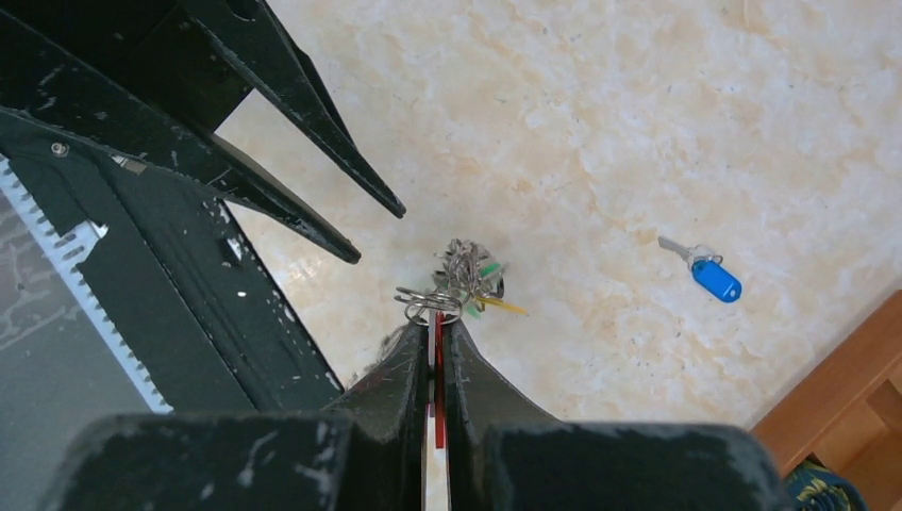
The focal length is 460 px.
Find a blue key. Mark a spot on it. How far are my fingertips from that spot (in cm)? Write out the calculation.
Where the fingertips would meet: pixel (438, 322), depth ≈ 14.9 cm
Blue key: pixel (715, 279), depth ≈ 38.6 cm
Forward = object depth - fingertip depth = 38.6 - 14.9 = 23.7 cm
Right of the fingertips ≈ 22.7 cm
Down from the fingertips ≈ -0.3 cm
Total distance = √(forward² + right² + down²) = √(23.7² + 22.7² + (-0.3)²) = 32.8 cm
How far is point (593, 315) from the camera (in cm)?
38.5
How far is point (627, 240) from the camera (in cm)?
38.6
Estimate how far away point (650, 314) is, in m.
0.39
